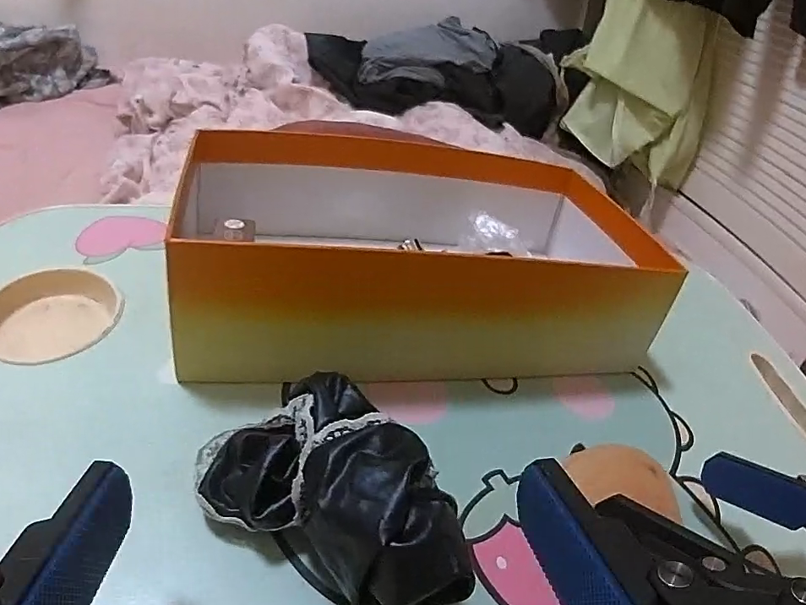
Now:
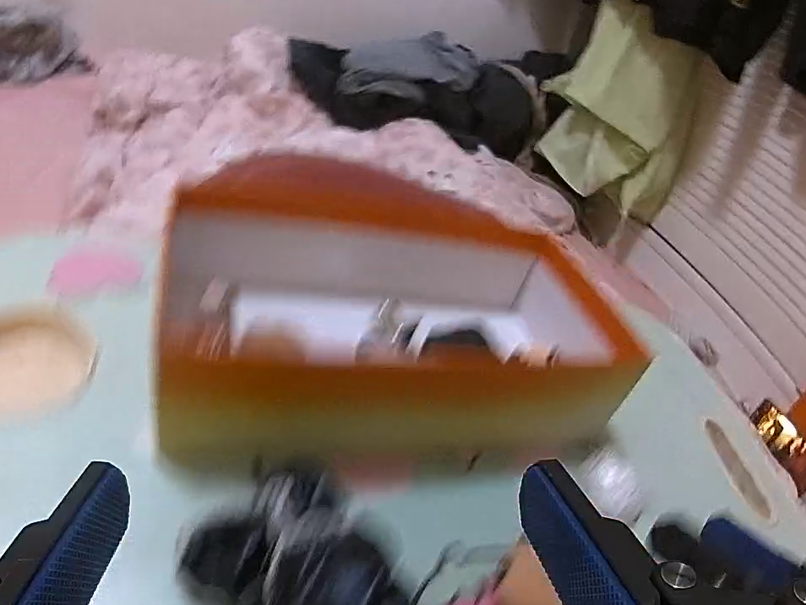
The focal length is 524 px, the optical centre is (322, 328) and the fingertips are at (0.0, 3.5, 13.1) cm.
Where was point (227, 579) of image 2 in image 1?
[247, 506]
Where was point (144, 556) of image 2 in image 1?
[164, 486]
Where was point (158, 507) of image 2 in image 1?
[178, 434]
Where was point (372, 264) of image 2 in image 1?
[395, 207]
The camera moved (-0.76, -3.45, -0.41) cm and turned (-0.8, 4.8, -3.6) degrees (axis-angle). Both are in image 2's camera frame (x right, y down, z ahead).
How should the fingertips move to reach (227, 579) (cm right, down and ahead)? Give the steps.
Match in image 1: (247, 506)
Lens distortion: too large to triangulate
Depth by eye ≈ 15.7 cm
Right of the camera ≈ -3.1 cm
Down from the camera ≈ 8.3 cm
From the fingertips = (right, down, depth) − fingertips = (-3.1, 8.3, 15.7) − (0.0, 3.5, 13.1) = (-3.1, 4.8, 2.6) cm
If I closed now, would that point be between the fingertips? no
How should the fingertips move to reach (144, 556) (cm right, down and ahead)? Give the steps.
Match in image 1: (164, 486)
Lens distortion: too large to triangulate
Depth by eye ≈ 16.7 cm
Right of the camera ≈ -6.4 cm
Down from the camera ≈ 8.1 cm
From the fingertips = (right, down, depth) − fingertips = (-6.4, 8.1, 16.7) − (0.0, 3.5, 13.1) = (-6.4, 4.6, 3.6) cm
If I closed now, would that point be between the fingertips? no
